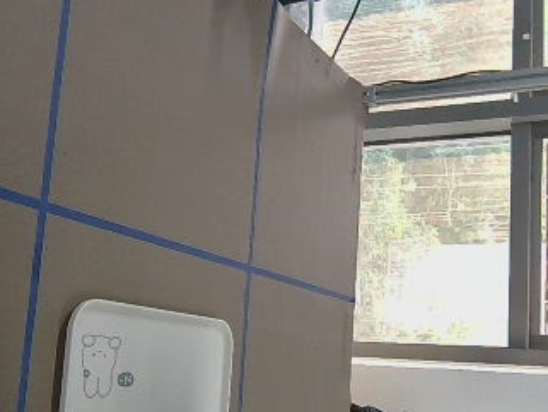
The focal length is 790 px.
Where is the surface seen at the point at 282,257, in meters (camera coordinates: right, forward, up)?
(0.013, 1.190, -0.077)

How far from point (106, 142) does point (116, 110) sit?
40mm

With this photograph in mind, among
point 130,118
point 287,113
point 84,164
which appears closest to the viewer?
point 84,164

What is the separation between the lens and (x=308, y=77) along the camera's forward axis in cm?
129.2

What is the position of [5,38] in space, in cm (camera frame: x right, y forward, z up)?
(-23.8, 72.5, 14.8)

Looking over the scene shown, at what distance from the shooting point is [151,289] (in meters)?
0.899

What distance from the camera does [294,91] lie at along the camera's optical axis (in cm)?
124.5

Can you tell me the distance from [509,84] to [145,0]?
0.743 metres

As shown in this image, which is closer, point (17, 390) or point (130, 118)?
point (17, 390)

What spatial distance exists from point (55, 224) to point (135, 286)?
13.9 centimetres

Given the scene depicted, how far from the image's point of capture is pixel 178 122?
0.962 meters

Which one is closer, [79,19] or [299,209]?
[79,19]

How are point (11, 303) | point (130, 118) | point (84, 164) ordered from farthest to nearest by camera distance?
point (130, 118) → point (84, 164) → point (11, 303)

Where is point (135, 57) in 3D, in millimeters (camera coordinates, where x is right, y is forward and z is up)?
(-152, 893, 163)

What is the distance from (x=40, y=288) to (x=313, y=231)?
0.611 m

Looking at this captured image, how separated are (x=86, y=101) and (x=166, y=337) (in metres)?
0.282

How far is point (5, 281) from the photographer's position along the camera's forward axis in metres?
0.708

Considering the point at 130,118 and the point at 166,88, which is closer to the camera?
the point at 130,118

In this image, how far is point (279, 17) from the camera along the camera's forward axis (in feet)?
3.957

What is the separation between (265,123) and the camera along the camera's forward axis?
115.6 cm

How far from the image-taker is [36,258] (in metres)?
0.743

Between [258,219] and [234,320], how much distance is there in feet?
0.510

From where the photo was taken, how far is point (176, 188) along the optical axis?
0.952 meters
